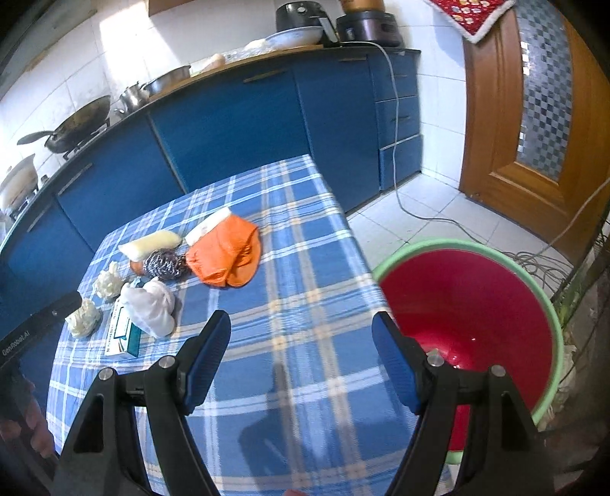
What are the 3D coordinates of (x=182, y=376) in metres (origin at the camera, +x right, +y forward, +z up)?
(-0.041, 0.065, -0.043)

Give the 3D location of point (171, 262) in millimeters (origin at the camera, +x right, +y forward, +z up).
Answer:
(-158, 252, -12)

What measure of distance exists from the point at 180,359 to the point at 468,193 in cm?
139.7

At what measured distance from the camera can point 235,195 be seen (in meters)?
0.389

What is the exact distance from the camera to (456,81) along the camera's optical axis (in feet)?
2.371

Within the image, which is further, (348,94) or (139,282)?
(348,94)

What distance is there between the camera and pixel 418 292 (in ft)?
0.940

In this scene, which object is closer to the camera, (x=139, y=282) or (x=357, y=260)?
(x=357, y=260)

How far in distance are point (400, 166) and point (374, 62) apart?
0.595 m

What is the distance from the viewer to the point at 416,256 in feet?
0.818

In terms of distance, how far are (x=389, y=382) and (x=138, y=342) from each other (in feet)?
0.867

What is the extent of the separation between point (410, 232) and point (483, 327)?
0.785 m

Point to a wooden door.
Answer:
(534, 115)

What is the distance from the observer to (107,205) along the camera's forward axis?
507 mm

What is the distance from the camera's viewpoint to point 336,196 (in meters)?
1.025

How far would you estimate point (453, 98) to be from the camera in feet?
2.641

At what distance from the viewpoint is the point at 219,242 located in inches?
10.12

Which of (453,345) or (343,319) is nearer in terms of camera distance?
(343,319)
